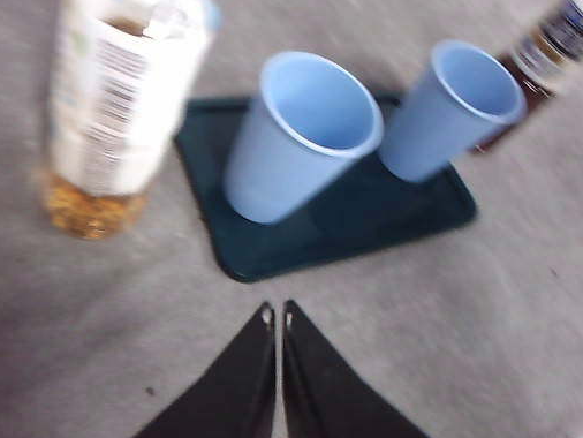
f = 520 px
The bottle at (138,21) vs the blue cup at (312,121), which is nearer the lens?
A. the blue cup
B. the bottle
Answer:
B. the bottle
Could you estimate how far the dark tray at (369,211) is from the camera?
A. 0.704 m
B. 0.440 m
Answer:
B. 0.440 m
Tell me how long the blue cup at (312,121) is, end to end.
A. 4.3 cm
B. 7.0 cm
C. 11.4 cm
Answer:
C. 11.4 cm
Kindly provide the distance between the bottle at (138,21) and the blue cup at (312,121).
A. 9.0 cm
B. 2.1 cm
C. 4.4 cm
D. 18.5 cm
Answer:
D. 18.5 cm
